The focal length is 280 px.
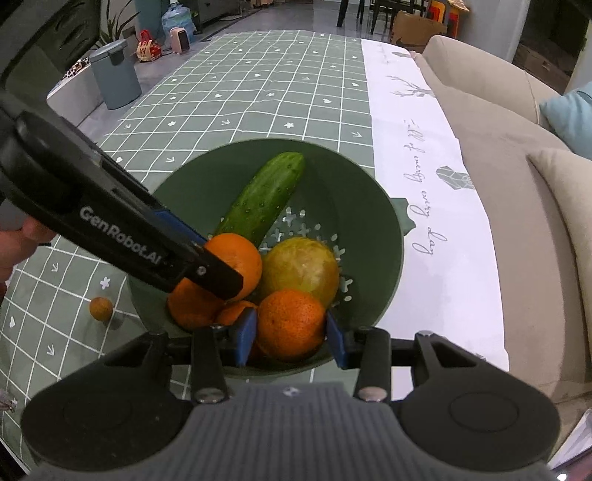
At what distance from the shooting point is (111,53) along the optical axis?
94.6 centimetres

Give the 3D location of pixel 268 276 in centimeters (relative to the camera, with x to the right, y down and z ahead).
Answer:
(-1.7, 1.9, 19.4)

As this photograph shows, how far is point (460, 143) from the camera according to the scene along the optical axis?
37.6 centimetres

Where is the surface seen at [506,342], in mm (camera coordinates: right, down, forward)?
(222, 97, 212)

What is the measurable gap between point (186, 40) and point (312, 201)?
89.61 inches

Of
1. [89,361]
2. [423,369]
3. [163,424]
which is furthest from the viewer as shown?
[89,361]

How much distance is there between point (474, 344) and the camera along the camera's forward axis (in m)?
0.211

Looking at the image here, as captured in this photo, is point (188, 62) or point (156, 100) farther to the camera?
point (188, 62)

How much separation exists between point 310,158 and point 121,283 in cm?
22.1

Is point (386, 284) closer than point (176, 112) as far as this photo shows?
Yes

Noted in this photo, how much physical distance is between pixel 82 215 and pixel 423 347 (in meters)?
0.111

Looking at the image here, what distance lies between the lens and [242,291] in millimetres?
172

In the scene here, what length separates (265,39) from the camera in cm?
64.0

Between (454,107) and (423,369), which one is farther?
(454,107)

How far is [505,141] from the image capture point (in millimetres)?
387

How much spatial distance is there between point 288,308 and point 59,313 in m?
0.273

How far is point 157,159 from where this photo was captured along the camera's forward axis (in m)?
0.342

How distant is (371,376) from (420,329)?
186mm

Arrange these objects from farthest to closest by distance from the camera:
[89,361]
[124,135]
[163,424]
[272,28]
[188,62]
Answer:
[272,28], [188,62], [124,135], [89,361], [163,424]

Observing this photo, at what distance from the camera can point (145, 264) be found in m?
0.086

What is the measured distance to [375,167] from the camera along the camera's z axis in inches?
13.05

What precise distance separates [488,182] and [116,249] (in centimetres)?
43.8

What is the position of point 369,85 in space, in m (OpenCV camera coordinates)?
(0.152, -0.326, 0.467)
